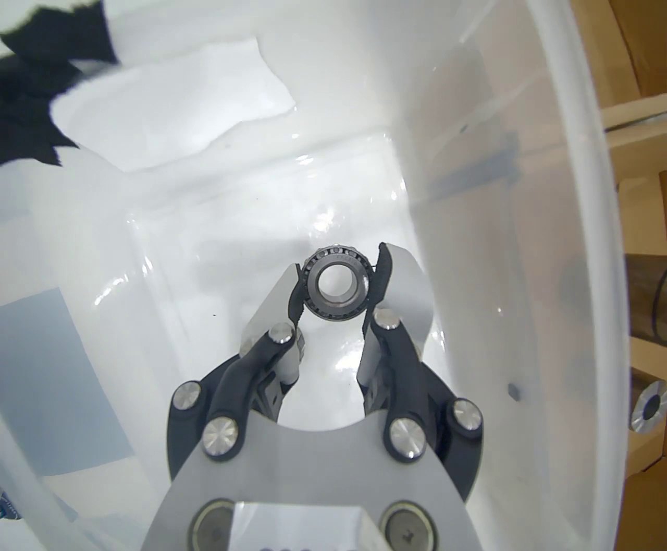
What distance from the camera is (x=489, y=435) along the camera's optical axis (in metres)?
0.153

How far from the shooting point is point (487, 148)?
3.63 inches

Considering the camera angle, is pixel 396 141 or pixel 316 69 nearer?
pixel 316 69

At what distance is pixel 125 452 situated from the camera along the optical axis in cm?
15.8

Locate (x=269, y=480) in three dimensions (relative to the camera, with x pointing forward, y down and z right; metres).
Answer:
(0.051, 0.046, -0.012)

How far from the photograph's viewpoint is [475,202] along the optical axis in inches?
4.26

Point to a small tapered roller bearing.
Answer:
(337, 292)

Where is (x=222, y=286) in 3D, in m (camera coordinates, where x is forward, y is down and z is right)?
(0.152, 0.013, -0.065)

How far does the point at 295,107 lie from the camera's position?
10.1cm

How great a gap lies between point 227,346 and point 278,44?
152 mm

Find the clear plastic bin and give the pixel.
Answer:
(521, 262)

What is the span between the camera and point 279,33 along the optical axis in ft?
0.209

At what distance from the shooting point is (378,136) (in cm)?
14.8

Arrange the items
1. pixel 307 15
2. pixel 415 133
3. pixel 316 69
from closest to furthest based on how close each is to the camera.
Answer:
pixel 307 15
pixel 316 69
pixel 415 133

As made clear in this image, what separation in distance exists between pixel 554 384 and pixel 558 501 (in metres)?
0.069

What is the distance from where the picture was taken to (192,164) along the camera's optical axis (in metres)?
0.127

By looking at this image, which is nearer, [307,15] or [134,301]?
[307,15]

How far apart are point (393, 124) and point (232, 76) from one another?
0.100 m

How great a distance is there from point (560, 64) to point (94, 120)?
13.5 cm
